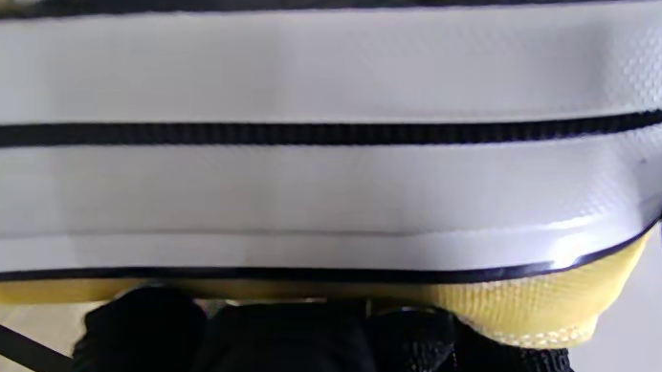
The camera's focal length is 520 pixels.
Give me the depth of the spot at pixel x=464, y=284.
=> 72 millimetres
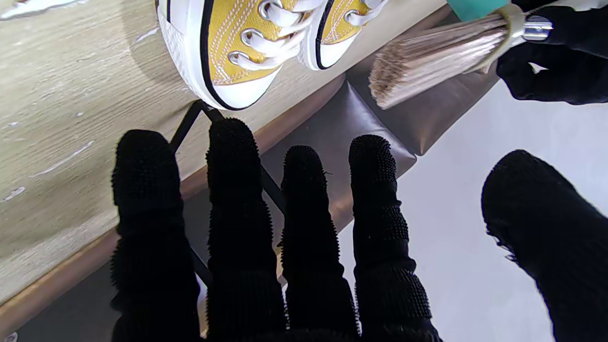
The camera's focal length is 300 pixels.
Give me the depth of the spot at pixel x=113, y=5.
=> 142 millimetres
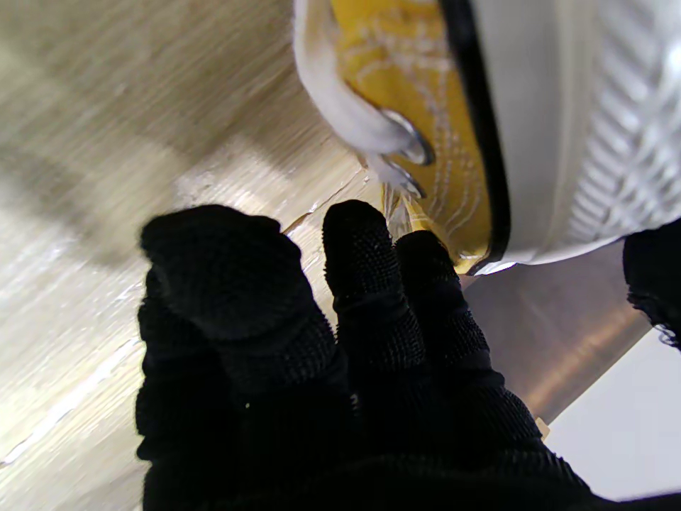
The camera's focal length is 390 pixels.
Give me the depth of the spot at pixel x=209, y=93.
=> 93 millimetres
